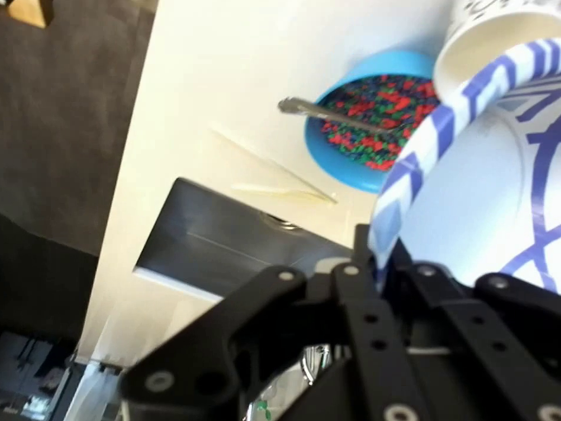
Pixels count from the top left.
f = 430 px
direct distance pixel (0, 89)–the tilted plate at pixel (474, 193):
8 feet
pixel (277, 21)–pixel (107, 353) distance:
8 feet
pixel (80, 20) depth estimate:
5 feet
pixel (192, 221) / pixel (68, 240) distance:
9 feet
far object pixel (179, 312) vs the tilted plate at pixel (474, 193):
pixel (179, 312)
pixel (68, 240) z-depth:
11 feet
